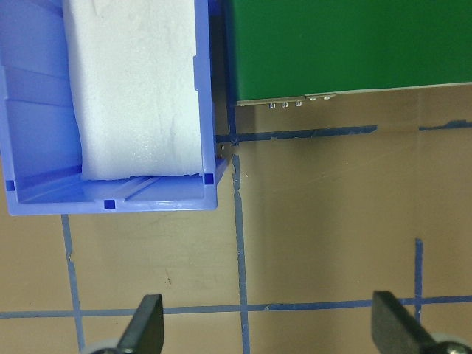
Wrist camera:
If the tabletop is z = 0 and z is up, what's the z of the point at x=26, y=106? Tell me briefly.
Its height is 0.108 m.

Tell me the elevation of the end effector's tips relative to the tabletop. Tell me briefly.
The tips are 0.299 m up.

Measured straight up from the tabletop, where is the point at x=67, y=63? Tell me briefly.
Its height is 0.029 m.

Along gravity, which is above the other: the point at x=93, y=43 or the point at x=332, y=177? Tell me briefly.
It's the point at x=93, y=43.

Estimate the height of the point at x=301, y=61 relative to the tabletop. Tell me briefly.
Its height is 0.074 m.

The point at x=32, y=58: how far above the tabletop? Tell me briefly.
Its height is 0.089 m.

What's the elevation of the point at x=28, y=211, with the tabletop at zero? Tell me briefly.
It's 0.139 m up.

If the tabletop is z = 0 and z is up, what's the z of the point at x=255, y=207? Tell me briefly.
It's 0.000 m up.

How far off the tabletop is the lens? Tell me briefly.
The camera is at 0.449 m.

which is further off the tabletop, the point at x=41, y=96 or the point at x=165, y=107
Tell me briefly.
The point at x=41, y=96 is higher.

